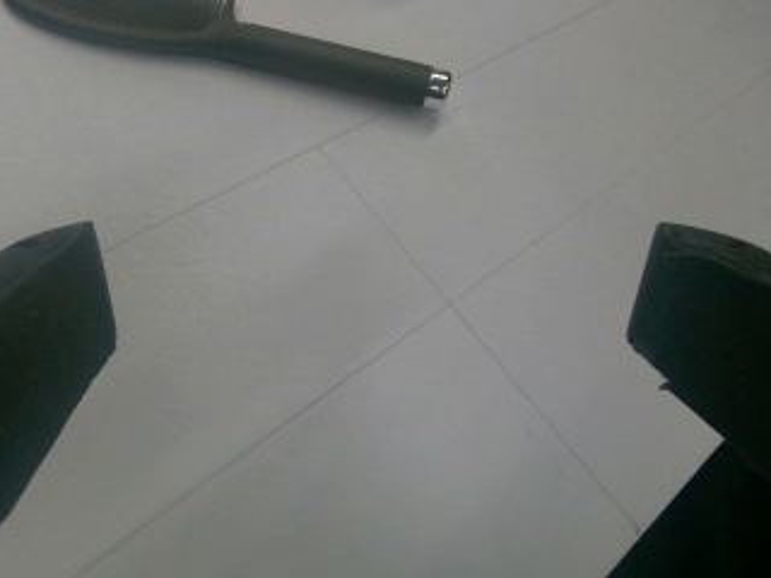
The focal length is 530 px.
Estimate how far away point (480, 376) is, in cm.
20.4
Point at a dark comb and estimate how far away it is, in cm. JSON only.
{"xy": [181, 27], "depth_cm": 24.5}
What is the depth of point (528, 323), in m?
0.22
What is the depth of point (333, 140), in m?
0.24
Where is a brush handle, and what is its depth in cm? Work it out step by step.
Location: (283, 54)
Edges: (218, 38), (445, 91)
Size in pixels = √((445 − 218)² + (91 − 38)²) = 233 px
True size ≈ 10.8 cm
Depth = focal length × true size ÷ size in pixels = 530 × 10.8 ÷ 233 = 24.6 cm
